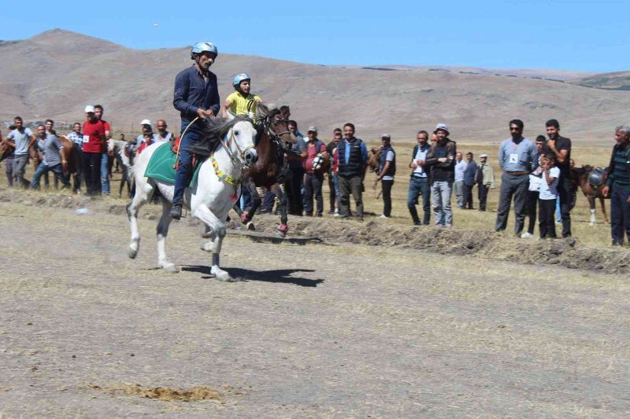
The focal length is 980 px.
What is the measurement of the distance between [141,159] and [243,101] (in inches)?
101

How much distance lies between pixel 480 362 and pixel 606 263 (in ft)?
22.9

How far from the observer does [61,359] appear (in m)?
7.67

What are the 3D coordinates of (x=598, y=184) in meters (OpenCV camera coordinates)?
(7.32, -0.65, 25.38)

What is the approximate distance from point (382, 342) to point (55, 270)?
4.78 m

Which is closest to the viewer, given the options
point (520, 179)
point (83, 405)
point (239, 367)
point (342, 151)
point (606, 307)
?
point (83, 405)

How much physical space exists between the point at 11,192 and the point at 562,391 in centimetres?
1867

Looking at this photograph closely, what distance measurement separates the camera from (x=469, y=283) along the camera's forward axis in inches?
499

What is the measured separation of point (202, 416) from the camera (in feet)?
21.5

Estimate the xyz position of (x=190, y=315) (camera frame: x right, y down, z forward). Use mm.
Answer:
(-1209, 1037, 9570)

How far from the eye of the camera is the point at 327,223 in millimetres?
18469

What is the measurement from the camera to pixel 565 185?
18125mm

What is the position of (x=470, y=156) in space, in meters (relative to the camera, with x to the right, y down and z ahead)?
(5.02, -1.73, 31.69)

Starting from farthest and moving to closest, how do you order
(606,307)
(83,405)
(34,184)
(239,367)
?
(34,184) > (606,307) > (239,367) > (83,405)

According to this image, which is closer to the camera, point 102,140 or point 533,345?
point 533,345

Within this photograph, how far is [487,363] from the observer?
840 centimetres

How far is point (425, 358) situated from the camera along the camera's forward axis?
8.45 meters

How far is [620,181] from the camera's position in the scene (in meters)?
16.4

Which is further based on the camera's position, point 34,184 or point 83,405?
point 34,184

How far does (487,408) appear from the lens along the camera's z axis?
7055 millimetres

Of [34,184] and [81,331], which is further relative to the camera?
[34,184]

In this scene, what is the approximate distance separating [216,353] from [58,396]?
172 cm

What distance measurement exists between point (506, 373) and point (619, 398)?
974mm
